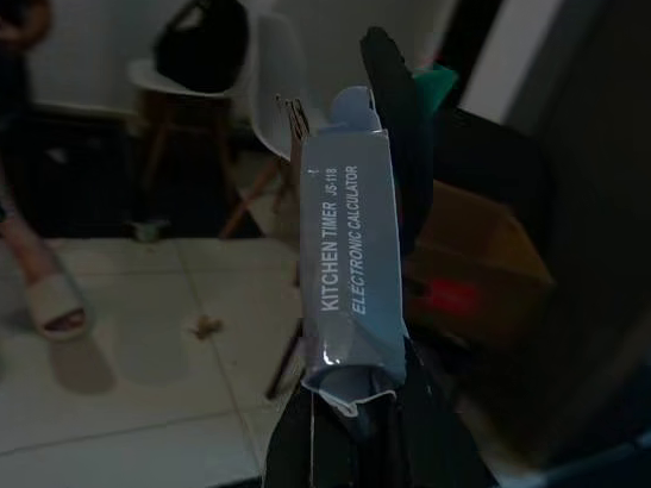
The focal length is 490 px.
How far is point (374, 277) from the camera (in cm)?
8.5
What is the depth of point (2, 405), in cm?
96.8
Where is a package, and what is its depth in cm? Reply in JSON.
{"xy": [348, 262], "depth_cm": 8.7}
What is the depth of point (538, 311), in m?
0.892
